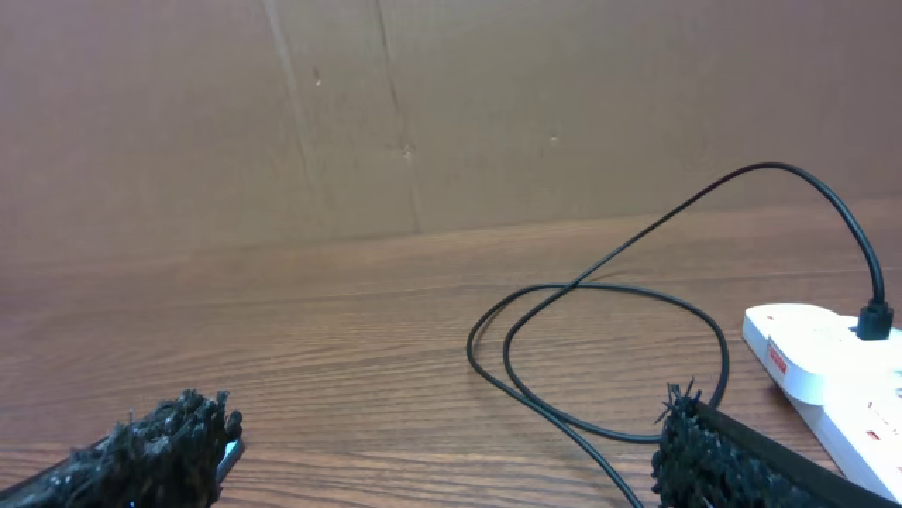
How far forward along the gripper's axis does the white adapter located at 835,371 sit relative to the gripper's fingertips? In cm, please. No need to be exact. Reply in plain English. -> The white adapter located at 835,371 is 13 cm ahead.
Is the white adapter located at 835,371 leftward or rightward of the gripper? Reply in plain English. -> Right for the white adapter located at 835,371.
How close are the fingertips to the plug located at 875,318, distance-wise? In cm, please. No need to be exact. Reply in plain English. -> The fingertips are 29 cm from the plug located at 875,318.
